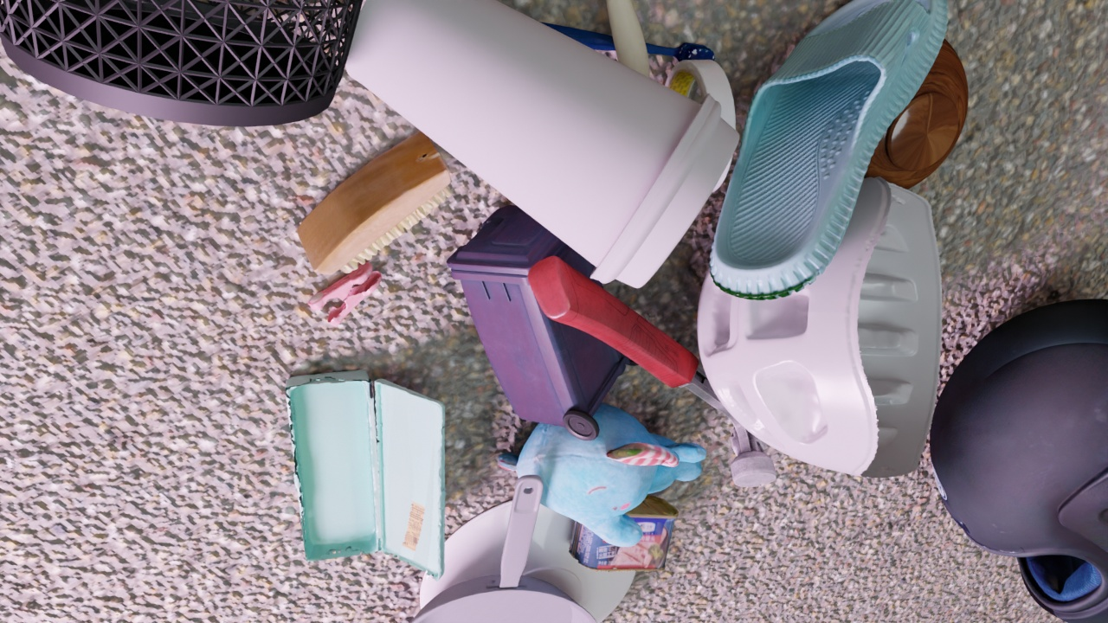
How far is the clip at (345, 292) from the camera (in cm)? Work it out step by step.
Edge pixels: (312, 310), (370, 263)
Real size across the view: about 5.7 cm
Size in the image = sqrt((370 - 312)^2 + (310 - 263)^2) = 75 px
Focal length: about 790 px
Depth = focal length * real size / size in the image = 790 * 5.7 / 75 = 60.0 cm
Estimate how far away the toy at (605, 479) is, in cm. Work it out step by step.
Edge pixels: (512, 468), (705, 451)
Real size across the view: about 16.6 cm
Size in the image = sqrt((705 - 512)^2 + (468 - 451)^2) = 194 px
Depth = focal length * real size / size in the image = 790 * 16.6 / 194 = 67.6 cm
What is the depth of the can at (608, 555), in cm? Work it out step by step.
Edge pixels: (573, 533), (671, 533)
Real size across the view: about 9.4 cm
Size in the image = 671 - 573 = 98 px
Depth = focal length * real size / size in the image = 790 * 9.4 / 98 = 75.8 cm
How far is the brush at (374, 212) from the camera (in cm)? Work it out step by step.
Edge pixels: (307, 259), (440, 154)
Real size across the view: about 11.9 cm
Size in the image = sqrt((440 - 307)^2 + (259 - 154)^2) = 169 px
Depth = focal length * real size / size in the image = 790 * 11.9 / 169 = 55.6 cm
